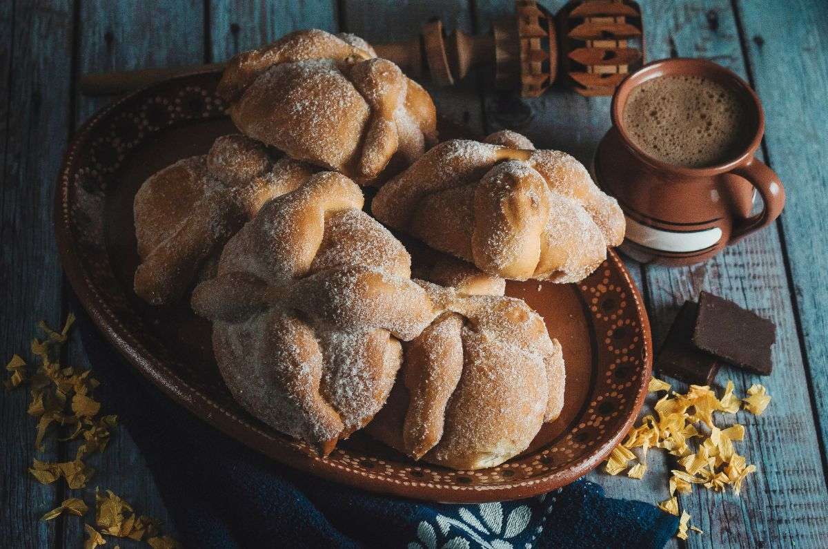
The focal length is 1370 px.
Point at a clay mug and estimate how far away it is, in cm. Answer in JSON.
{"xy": [682, 190], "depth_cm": 80.4}
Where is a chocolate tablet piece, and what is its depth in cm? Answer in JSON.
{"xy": [733, 333], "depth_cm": 82.8}
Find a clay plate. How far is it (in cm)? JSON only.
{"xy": [191, 367], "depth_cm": 75.5}
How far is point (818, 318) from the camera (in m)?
0.865
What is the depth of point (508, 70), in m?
0.881
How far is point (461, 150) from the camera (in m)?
0.736
